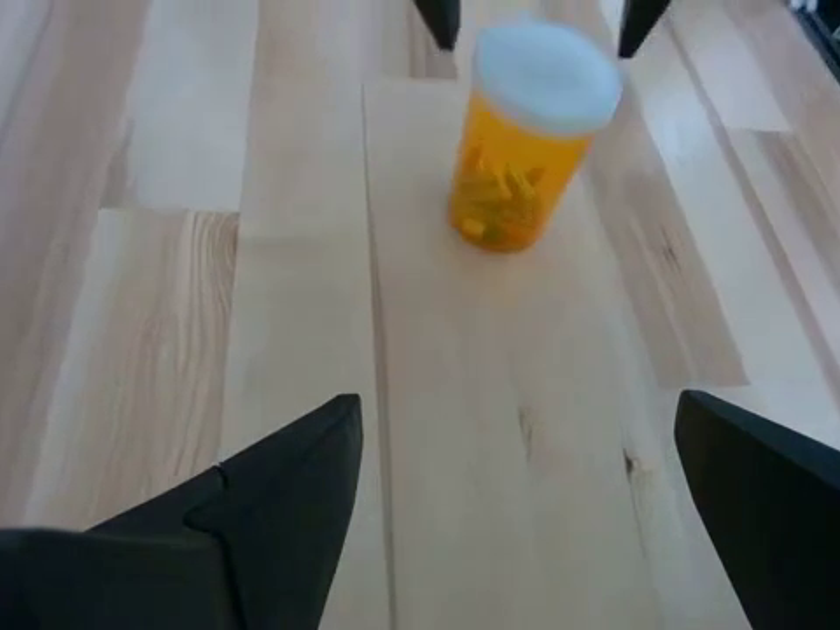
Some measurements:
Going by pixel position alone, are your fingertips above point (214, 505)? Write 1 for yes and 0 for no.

1

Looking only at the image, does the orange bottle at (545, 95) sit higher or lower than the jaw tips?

higher

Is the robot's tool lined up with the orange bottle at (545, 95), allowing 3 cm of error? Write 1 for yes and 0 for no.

0

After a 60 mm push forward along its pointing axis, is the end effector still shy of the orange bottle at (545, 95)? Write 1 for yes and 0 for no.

1

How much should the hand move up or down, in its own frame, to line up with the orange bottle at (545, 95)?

up 6.1 cm

